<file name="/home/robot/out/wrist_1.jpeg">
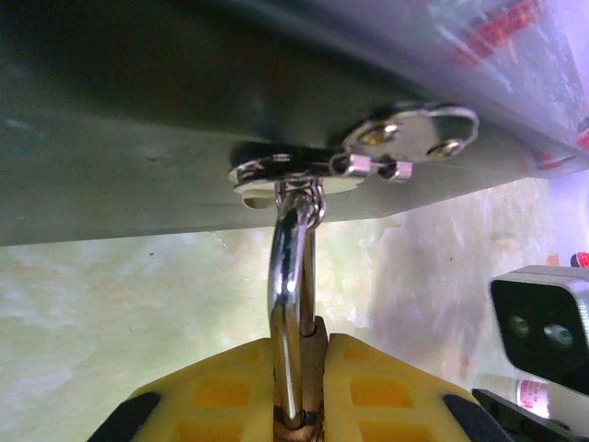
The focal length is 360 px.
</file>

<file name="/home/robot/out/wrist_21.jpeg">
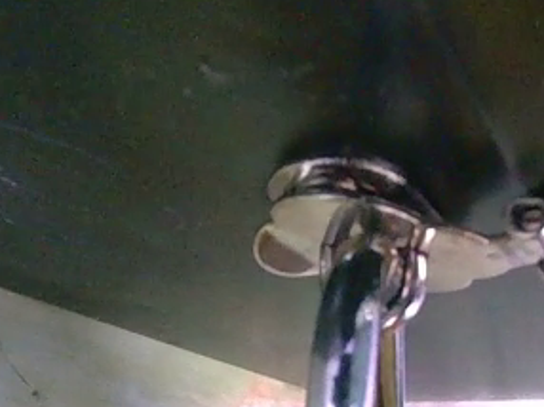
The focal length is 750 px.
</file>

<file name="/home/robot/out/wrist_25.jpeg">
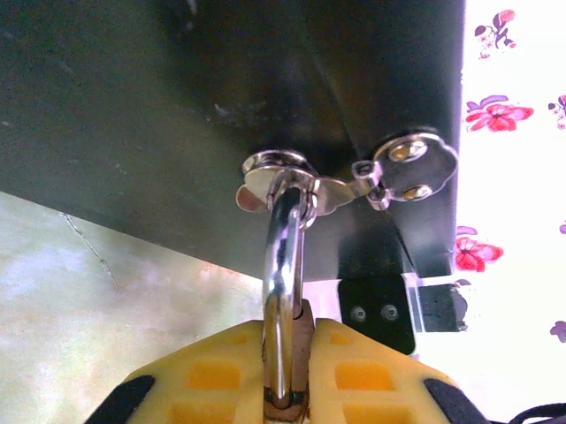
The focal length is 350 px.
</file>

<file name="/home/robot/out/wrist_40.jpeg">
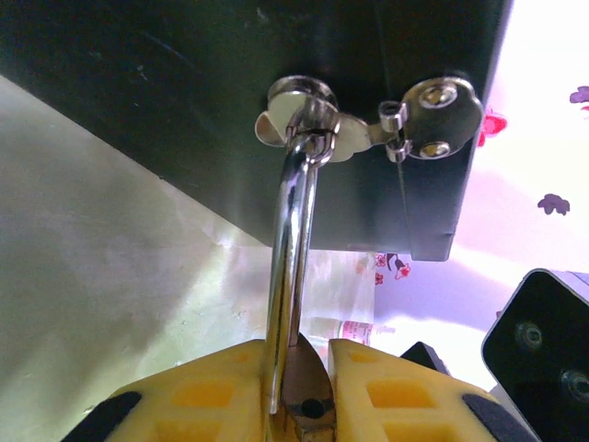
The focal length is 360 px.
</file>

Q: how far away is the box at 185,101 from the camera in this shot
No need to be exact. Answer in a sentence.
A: The estimated depth of the box at 185,101 from the camera is 7 centimeters.
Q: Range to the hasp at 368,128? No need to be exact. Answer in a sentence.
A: The range from the camera to the hasp at 368,128 is 7 centimeters.
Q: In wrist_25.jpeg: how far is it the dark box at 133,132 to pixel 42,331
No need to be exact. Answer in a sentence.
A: The distance separating the dark box at 133,132 and pixel 42,331 is roughly 6 centimeters.
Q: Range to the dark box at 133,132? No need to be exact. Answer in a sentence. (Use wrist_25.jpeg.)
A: From the look of it, the dark box at 133,132 is 6 centimeters from the camera.
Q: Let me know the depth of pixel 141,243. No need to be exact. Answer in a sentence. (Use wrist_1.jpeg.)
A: Pixel 141,243 is at a depth of 11 centimeters.
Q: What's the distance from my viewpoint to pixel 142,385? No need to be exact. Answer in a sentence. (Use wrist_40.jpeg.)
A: From the lens, pixel 142,385 is about 7 centimeters away.
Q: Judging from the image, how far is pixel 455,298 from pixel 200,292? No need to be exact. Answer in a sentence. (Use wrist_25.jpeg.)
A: From pixel 455,298 to pixel 200,292 it is 12 centimeters.
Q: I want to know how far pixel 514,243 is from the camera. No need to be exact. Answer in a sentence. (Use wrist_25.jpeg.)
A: The depth at pixel 514,243 is 60 centimeters.
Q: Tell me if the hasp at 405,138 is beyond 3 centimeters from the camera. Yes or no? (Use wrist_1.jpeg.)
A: yes
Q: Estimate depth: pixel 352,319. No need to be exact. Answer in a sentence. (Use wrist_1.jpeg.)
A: Pixel 352,319 appears at a camera distance of 18 centimeters.
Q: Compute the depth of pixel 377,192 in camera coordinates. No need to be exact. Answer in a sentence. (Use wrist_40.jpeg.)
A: The distance from the camera to pixel 377,192 is 10 centimeters.
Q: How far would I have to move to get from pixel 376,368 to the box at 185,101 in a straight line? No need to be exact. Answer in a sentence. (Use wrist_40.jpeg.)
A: distance from pixel 376,368 to the box at 185,101 is roughly 7 centimeters
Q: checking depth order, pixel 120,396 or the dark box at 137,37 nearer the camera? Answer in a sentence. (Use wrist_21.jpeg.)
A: In the depth comparison of pixel 120,396 and the dark box at 137,37, the closer one is the dark box at 137,37.
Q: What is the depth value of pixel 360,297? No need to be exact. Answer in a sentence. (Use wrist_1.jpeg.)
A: Looking through the camera, pixel 360,297 is about 18 centimeters away.
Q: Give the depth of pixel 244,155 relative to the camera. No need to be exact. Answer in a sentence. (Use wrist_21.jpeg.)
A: The camera is separated from pixel 244,155 by 6 centimeters.
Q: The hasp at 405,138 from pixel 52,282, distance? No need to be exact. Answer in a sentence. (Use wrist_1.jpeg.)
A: From the hasp at 405,138 to pixel 52,282 it is 9 centimeters.
